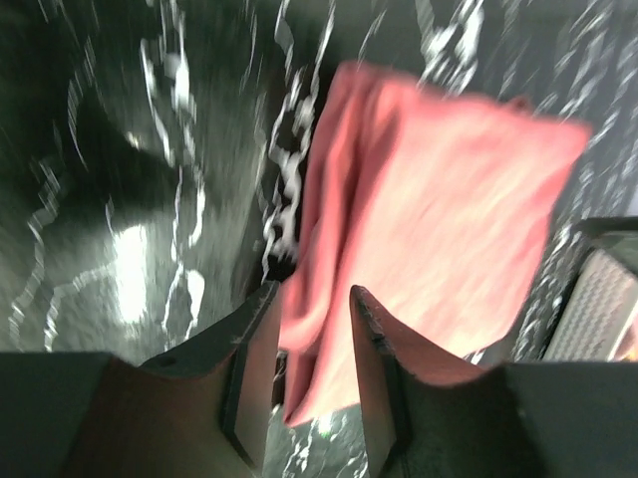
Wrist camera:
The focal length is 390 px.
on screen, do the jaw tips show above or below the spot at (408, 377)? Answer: above
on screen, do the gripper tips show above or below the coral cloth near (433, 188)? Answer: below
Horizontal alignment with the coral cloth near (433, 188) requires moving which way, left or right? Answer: right
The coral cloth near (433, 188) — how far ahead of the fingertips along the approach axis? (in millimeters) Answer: 94 millimeters
